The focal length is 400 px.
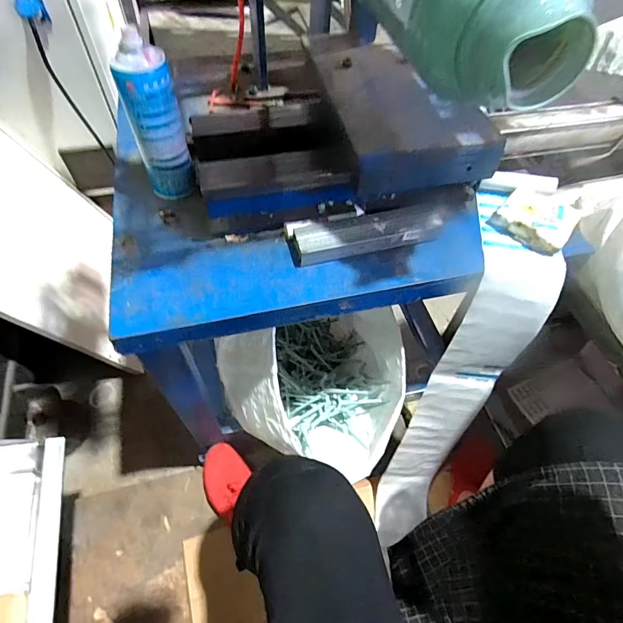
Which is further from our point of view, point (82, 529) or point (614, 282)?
point (82, 529)

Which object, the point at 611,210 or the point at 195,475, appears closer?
the point at 611,210

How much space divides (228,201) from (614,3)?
1.518m

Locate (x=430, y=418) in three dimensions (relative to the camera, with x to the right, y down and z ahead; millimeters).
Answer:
(211, 190, 706)

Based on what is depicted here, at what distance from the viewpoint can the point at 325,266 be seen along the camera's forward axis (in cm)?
52.8

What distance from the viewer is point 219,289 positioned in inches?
19.79

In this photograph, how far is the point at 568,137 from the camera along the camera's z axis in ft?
2.047

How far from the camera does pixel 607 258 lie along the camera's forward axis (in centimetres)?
54.7

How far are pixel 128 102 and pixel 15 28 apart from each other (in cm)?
74.7

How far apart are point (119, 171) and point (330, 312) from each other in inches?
15.88

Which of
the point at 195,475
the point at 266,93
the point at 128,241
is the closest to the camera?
the point at 128,241

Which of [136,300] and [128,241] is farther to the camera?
[128,241]

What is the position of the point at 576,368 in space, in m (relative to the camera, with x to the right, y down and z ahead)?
(0.765, 0.166, 1.145)

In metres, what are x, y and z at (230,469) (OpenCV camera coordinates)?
(-0.173, 0.338, 0.848)

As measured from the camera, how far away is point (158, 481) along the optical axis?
0.856 metres

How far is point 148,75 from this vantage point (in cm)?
46.0

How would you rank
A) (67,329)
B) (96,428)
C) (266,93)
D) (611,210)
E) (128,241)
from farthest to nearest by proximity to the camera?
(96,428)
(67,329)
(266,93)
(611,210)
(128,241)

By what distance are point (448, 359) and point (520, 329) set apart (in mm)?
112

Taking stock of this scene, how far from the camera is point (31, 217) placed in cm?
100.3

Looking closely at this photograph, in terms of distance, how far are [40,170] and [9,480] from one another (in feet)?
2.695

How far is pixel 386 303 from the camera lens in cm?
52.8

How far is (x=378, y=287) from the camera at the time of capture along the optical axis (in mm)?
518

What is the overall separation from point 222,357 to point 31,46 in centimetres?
88.3
